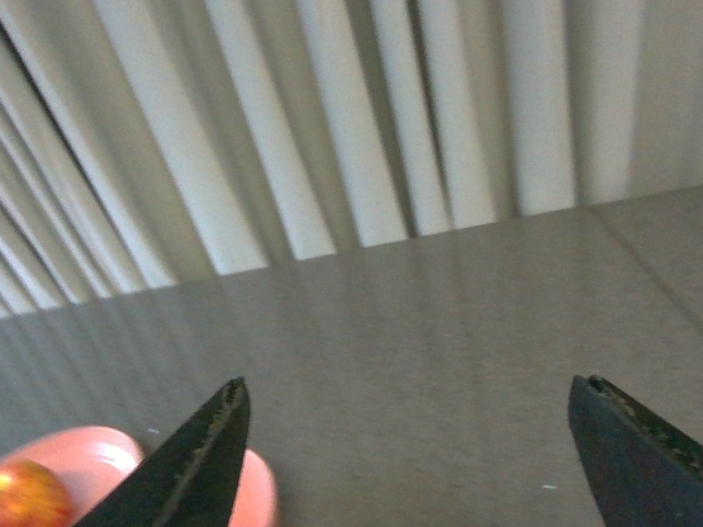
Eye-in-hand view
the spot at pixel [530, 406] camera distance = 40.6 centimetres
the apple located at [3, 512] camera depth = 36.6 centimetres
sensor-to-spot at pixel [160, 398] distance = 53.8 centimetres
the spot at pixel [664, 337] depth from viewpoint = 43.4 centimetres
